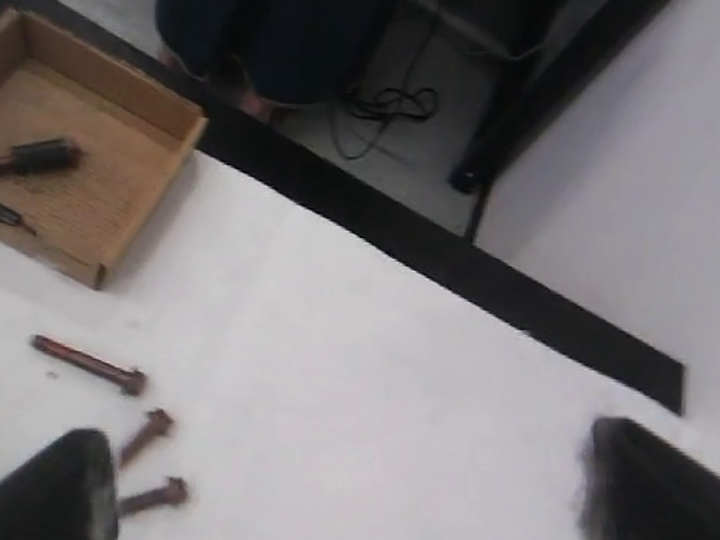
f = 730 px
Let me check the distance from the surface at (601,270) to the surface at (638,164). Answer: Around 16.6 centimeters
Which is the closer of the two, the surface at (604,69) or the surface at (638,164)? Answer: The surface at (638,164)
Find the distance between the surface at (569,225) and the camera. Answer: Around 113.0 centimeters
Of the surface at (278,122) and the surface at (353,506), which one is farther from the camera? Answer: The surface at (278,122)
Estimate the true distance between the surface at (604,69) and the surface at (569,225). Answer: Around 38.1 centimeters
